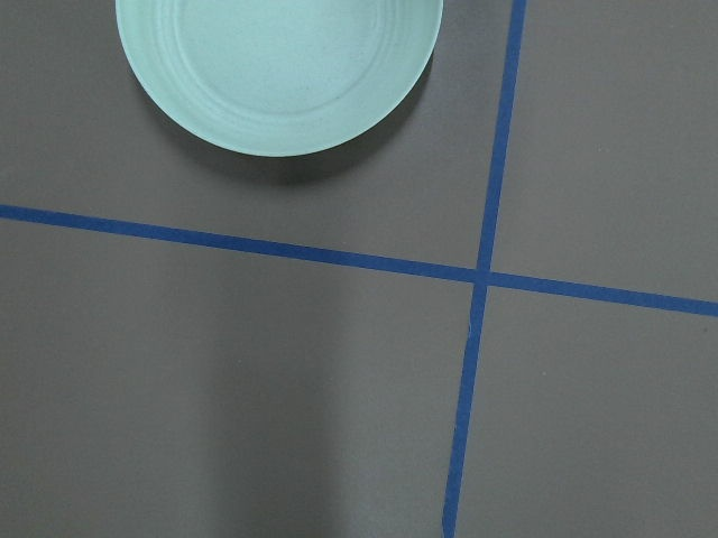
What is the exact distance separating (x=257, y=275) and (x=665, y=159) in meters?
0.32

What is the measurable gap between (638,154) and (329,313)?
259 mm

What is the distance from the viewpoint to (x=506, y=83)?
386mm

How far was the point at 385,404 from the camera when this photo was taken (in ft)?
1.26

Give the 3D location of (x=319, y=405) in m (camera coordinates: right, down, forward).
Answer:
(-0.030, 0.103, 0.384)

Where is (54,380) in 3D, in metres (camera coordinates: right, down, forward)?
(-0.228, 0.085, 0.387)

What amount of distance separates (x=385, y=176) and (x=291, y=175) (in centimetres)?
7.0

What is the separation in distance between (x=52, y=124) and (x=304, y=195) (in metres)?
0.20

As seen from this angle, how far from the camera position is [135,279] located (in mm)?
388

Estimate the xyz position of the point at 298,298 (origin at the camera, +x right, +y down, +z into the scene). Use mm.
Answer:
(-45, 24, 386)

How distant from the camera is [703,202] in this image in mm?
383

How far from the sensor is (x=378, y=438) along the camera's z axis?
383 millimetres

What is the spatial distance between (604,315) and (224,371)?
0.28m

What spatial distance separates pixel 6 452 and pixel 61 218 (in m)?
0.18

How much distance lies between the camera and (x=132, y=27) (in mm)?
369

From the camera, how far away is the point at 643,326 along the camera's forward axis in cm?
38.2

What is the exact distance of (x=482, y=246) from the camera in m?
0.39

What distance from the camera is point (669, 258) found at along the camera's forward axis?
0.38 metres
